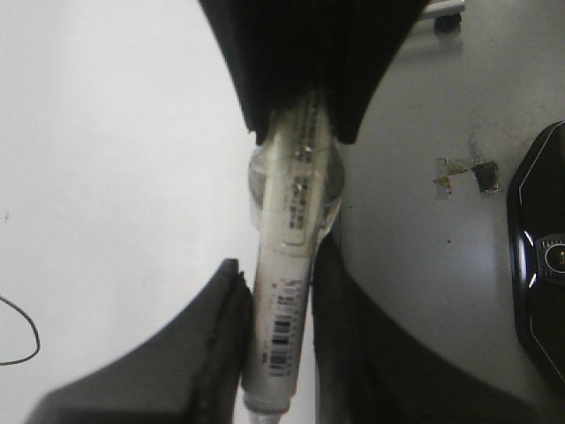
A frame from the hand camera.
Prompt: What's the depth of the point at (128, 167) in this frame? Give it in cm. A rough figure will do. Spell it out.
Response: thirty-one centimetres

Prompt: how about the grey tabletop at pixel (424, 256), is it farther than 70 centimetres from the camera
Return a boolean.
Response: true

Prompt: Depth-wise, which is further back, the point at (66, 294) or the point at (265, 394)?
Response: the point at (66, 294)

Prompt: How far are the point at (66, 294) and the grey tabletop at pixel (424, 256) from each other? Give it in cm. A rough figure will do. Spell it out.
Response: eighty-six centimetres

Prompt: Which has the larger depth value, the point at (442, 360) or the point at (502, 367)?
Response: the point at (502, 367)

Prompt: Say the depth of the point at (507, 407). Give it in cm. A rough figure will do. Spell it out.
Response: six centimetres

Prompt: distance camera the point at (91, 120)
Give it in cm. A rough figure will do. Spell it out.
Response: thirty centimetres

